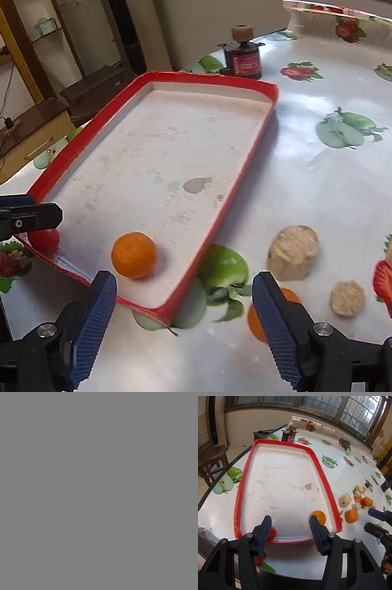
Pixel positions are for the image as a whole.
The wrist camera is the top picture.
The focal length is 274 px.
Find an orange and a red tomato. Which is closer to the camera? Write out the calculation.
Orange: pixel (135, 255), depth ≈ 19.1 cm
Red tomato: pixel (44, 239), depth ≈ 22.8 cm
Compare the depths: 19.1 < 22.8
Closer: orange
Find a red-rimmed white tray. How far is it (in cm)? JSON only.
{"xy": [168, 173], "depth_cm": 27.6}
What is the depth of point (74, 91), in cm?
140.9
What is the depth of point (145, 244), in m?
0.197
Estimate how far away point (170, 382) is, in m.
0.153
